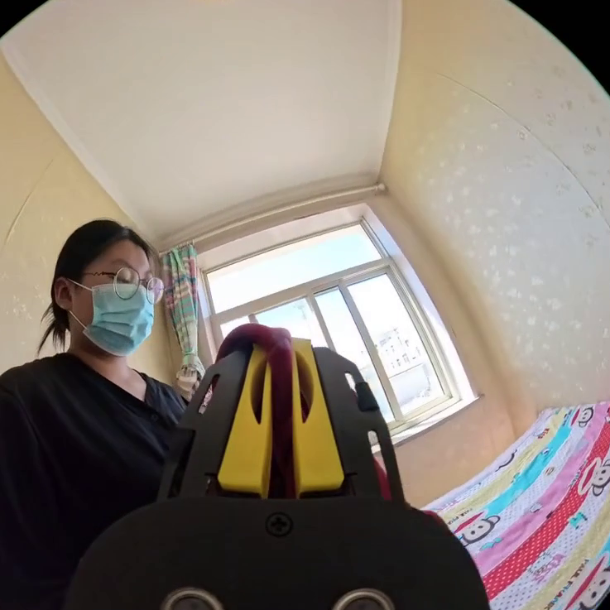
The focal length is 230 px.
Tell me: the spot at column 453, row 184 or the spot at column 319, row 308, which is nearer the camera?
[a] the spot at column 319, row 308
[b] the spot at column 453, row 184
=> b
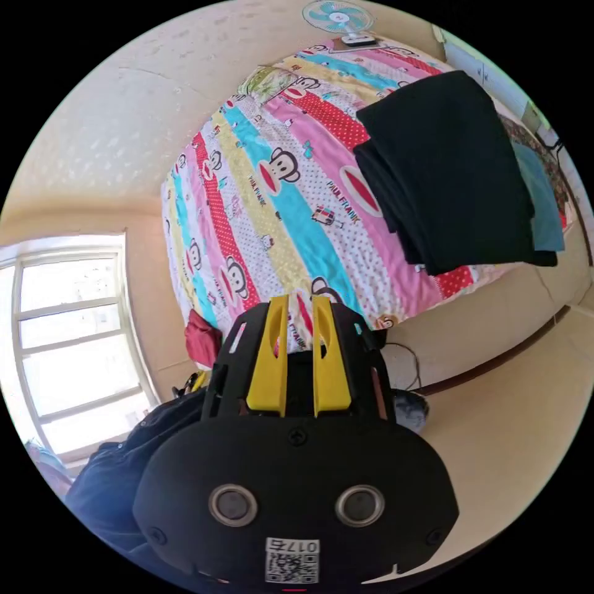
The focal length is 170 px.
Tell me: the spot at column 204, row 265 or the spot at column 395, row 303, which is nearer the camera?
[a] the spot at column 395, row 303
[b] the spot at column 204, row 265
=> a
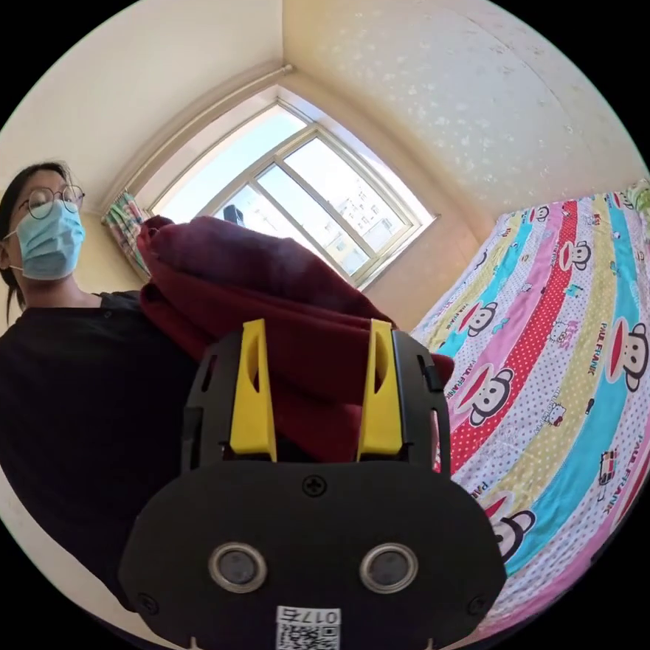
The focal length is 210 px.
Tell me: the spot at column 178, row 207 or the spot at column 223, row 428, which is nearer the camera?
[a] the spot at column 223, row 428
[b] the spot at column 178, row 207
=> a
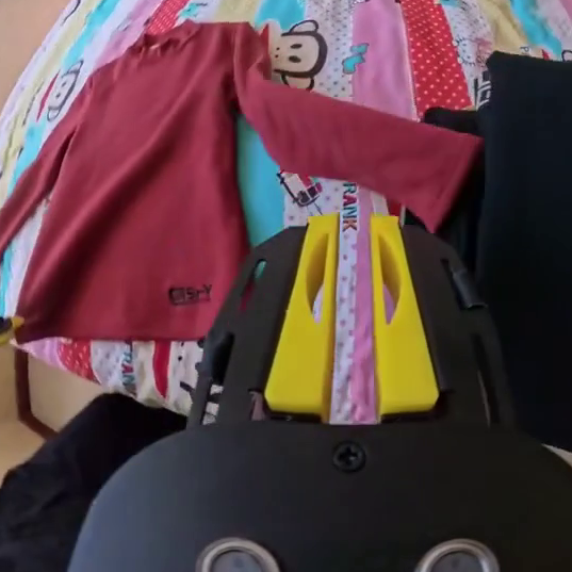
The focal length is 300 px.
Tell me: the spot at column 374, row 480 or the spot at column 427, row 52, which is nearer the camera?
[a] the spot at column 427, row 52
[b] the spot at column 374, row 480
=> b
